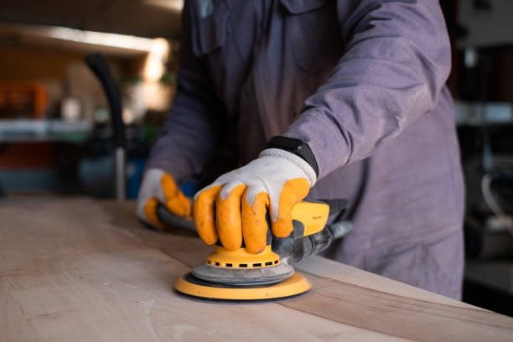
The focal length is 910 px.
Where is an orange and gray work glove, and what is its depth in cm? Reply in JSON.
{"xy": [253, 200], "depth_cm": 97.4}
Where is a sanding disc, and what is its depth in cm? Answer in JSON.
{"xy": [241, 292], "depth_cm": 99.6}
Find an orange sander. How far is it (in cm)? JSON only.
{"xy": [262, 265], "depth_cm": 102.8}
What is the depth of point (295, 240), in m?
1.080
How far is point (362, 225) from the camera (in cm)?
139.0
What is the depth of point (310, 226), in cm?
107.8
